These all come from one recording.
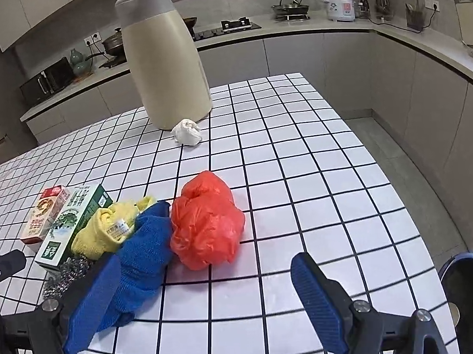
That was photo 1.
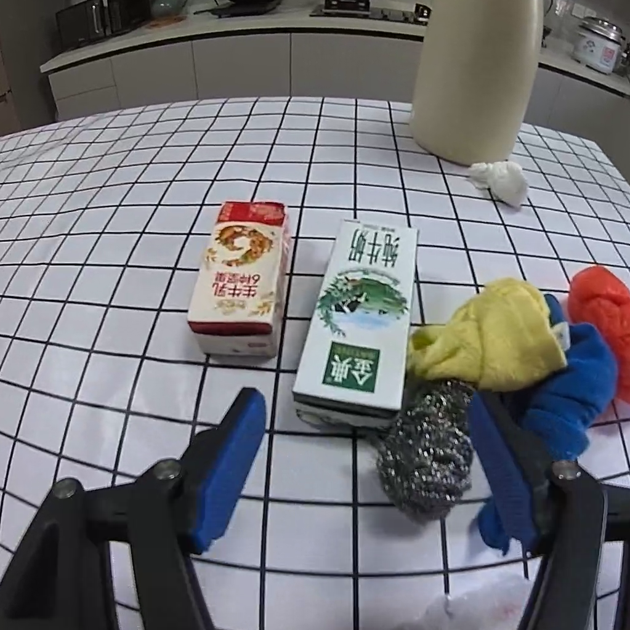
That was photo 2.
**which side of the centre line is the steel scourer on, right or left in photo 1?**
left

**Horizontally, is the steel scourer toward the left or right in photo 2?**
right

